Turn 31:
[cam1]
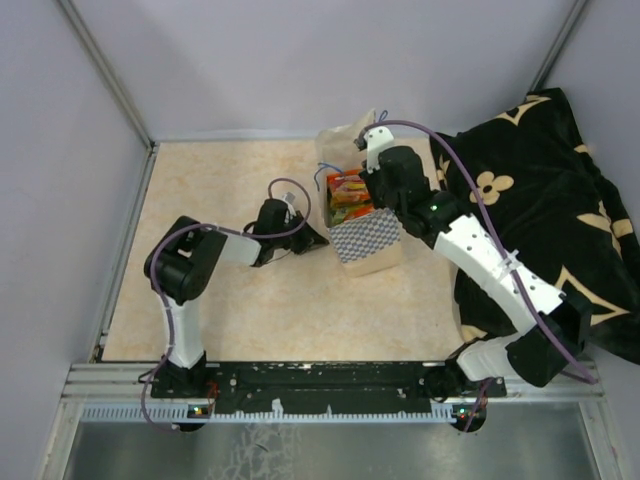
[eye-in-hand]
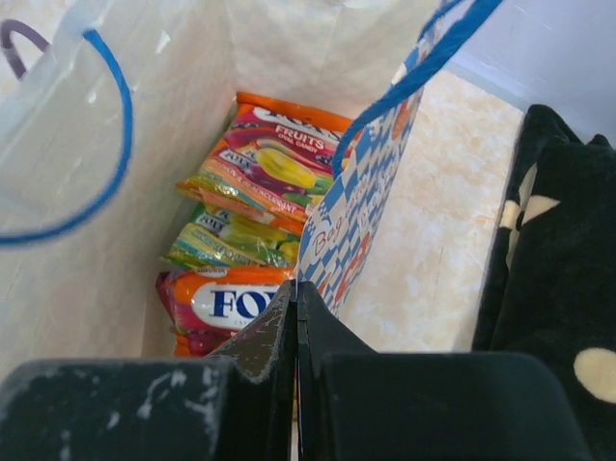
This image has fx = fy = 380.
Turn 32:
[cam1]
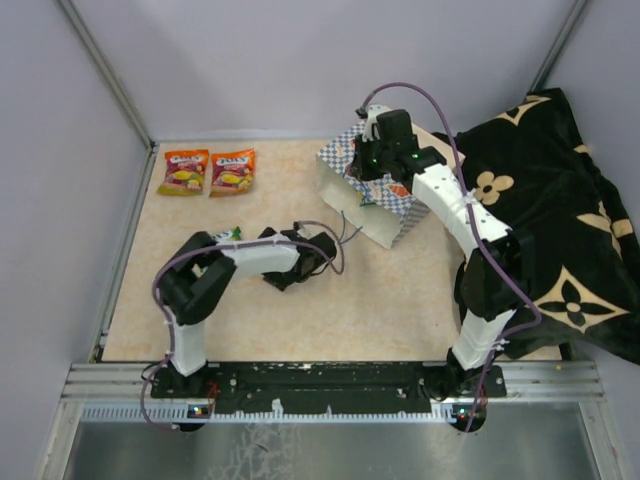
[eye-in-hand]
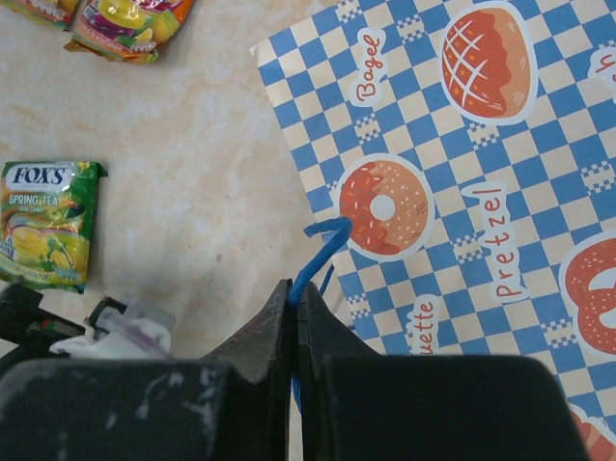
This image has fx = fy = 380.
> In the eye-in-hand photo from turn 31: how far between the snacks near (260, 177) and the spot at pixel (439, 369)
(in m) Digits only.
0.264
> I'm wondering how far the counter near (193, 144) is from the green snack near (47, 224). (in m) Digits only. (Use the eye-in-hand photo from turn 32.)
0.188
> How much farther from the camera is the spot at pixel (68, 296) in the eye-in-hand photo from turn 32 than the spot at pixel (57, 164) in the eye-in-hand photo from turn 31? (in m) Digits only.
0.255
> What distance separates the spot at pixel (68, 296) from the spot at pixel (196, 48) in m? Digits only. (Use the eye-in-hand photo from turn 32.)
0.314
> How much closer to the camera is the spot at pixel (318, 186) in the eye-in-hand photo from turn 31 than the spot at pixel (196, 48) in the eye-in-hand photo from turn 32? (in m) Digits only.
0.101
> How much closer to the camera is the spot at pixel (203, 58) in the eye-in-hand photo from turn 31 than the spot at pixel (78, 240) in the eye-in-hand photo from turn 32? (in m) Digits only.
0.140
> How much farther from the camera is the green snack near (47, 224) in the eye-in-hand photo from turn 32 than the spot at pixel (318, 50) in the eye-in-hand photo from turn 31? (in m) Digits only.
0.130
